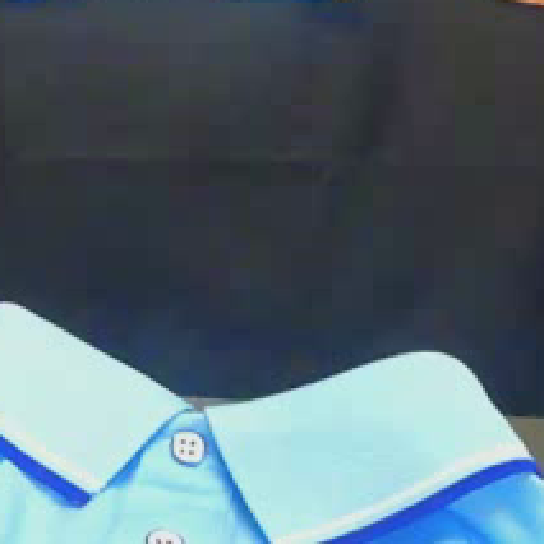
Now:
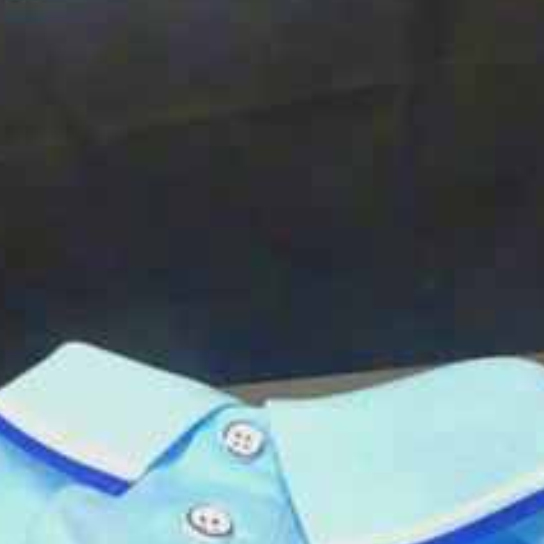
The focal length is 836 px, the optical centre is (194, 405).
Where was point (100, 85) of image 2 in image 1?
[37, 108]
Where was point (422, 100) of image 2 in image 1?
[341, 183]
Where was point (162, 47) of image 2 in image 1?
[108, 83]
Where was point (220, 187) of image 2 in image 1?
[124, 231]
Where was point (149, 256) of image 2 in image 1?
[37, 287]
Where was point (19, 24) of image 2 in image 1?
out of view
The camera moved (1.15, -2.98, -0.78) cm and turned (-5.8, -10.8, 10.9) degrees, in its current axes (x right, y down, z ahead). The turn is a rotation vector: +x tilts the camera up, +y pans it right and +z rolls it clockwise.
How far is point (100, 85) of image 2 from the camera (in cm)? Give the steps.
In image 1: (37, 108)
Lens distortion: too large to triangulate
Depth by eye ≈ 72.8 cm
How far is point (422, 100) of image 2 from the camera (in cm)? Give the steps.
In image 1: (341, 183)
Lens distortion: too large to triangulate
Depth by eye ≈ 74.6 cm
